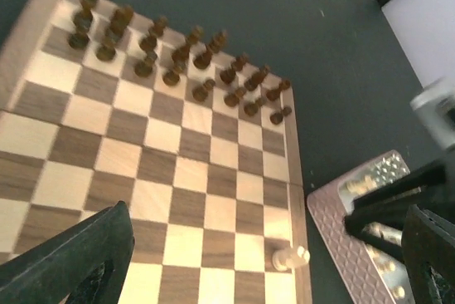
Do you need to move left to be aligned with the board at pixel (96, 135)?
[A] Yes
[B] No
A
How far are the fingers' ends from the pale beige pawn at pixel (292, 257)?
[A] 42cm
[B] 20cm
B
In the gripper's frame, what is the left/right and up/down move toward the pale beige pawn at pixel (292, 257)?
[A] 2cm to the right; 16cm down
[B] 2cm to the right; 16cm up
A
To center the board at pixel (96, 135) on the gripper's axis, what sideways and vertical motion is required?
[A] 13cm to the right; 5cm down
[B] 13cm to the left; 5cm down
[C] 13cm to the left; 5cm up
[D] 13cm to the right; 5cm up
B
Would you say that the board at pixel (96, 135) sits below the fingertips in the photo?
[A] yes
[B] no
B
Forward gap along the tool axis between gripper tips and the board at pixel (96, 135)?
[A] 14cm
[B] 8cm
A
